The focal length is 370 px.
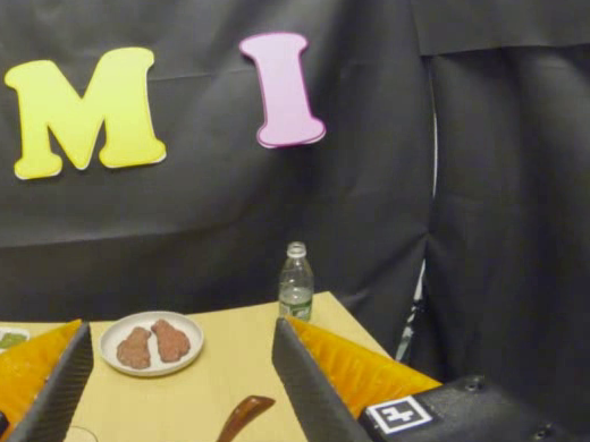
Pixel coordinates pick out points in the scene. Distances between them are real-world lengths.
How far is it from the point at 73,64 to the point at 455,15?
3.294 ft

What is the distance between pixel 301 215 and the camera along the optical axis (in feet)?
2.993

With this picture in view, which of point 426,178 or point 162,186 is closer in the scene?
point 162,186

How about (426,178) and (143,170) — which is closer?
(143,170)

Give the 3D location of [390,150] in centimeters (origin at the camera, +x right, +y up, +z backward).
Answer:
(27.2, 20.6, -96.1)

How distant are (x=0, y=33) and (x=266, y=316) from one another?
0.968 metres

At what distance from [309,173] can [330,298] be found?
1.112 feet

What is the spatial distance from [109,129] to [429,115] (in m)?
0.863

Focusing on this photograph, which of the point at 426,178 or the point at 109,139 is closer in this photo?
the point at 109,139

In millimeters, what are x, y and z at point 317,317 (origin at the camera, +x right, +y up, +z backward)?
(56, -227, -740)

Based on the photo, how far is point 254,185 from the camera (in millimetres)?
842

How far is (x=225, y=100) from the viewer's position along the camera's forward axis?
0.775m

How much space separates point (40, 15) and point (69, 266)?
70.3cm

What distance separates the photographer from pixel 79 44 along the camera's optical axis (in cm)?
62.6

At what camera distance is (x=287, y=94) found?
0.821m

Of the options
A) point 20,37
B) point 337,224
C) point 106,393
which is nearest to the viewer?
point 106,393

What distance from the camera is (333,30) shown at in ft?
2.694

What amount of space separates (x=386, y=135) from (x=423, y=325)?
69.8cm

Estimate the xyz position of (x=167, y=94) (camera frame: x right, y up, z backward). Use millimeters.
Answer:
(-274, 322, -733)

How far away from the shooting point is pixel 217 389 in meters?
0.539

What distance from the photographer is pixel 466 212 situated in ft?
3.052

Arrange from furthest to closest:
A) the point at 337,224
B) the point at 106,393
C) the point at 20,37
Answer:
the point at 337,224 → the point at 20,37 → the point at 106,393

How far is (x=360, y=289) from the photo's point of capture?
3.425 ft
